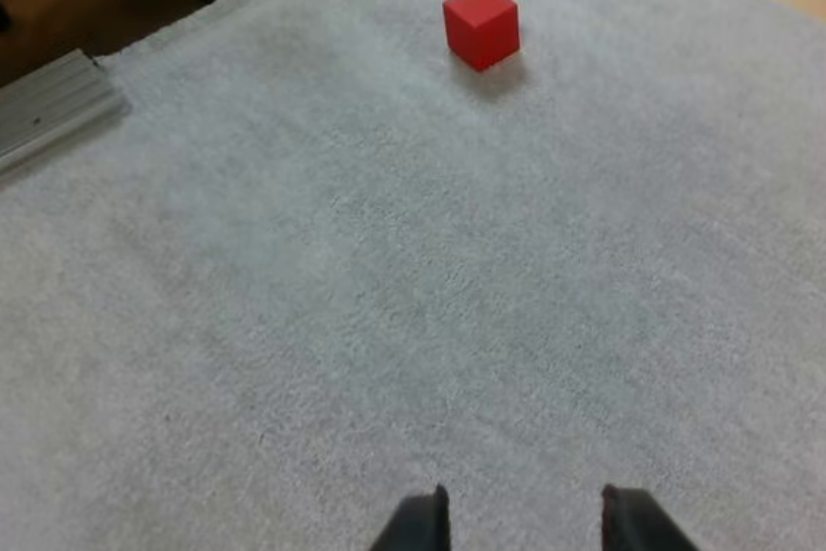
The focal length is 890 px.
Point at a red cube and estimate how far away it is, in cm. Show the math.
Location: (482, 25)
Edge pixels: (448, 45), (517, 6)
Apparent size = √((517 − 448)² + (45 − 6)²) = 79 px
Actual size ≈ 6.0 cm
Distance = focal length × actual size ÷ apparent size = 890 × 6.0 ÷ 79 = 67.6 cm
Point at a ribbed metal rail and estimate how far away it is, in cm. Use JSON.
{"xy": [50, 104], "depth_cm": 65.3}
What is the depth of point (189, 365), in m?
0.521
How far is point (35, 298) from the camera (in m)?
0.562
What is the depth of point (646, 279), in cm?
52.8
